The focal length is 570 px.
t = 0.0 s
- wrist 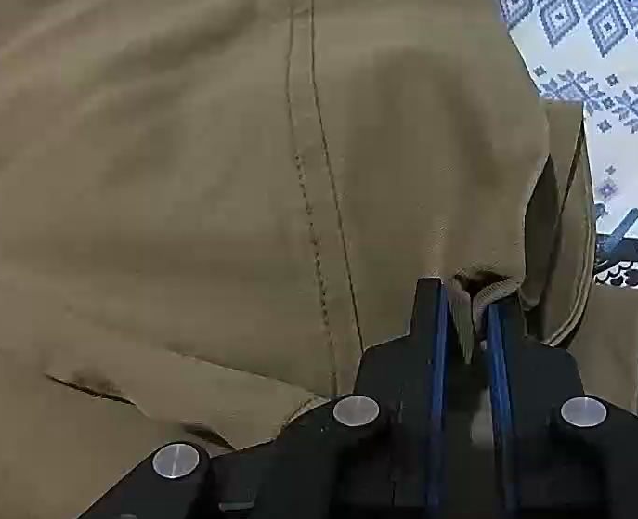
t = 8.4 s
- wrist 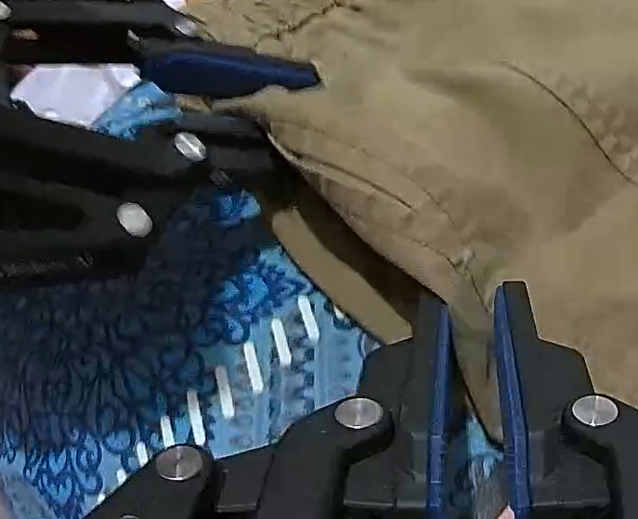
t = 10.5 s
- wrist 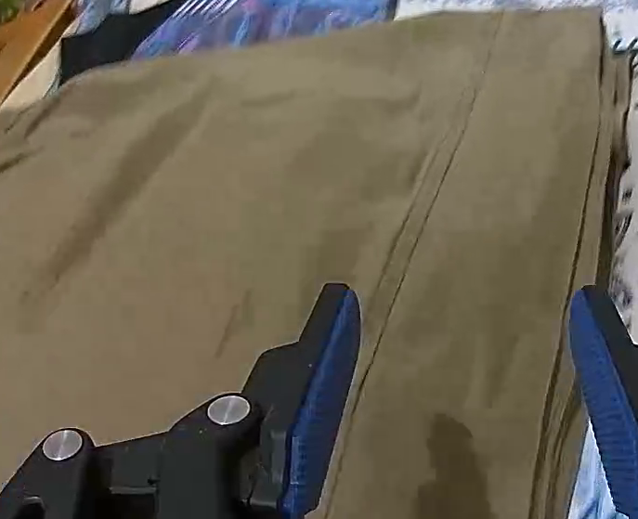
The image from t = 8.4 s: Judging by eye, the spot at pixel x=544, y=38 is 17.7 cm from the camera.
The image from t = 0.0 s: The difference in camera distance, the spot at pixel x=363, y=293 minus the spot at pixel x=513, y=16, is -3.5 cm.
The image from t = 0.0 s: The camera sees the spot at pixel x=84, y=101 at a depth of 17.6 cm.
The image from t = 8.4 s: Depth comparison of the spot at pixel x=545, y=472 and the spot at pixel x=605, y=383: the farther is the spot at pixel x=605, y=383.
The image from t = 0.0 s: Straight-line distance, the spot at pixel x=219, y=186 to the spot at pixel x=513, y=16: 11.2 cm.
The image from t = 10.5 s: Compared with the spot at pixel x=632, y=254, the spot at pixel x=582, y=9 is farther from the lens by 6.3 cm.
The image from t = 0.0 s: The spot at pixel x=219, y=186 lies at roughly 15.6 cm from the camera.
